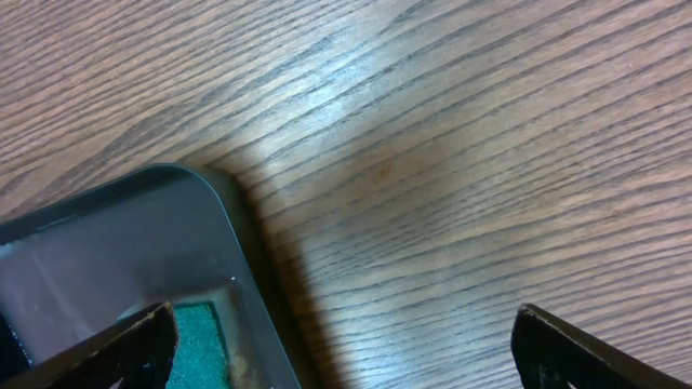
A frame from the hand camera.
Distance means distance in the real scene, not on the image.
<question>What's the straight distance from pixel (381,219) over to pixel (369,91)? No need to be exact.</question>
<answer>0.07 m.</answer>
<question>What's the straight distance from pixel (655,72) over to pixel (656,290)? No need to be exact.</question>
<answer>0.11 m.</answer>
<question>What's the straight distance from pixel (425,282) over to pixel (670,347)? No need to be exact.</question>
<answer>0.14 m.</answer>
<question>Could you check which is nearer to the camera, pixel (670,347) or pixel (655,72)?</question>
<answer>Pixel (655,72).</answer>
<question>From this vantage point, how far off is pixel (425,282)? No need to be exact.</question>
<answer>0.19 m.</answer>
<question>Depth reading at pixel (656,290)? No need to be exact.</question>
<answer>0.19 m.</answer>
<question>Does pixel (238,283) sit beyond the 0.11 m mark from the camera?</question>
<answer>Yes.</answer>
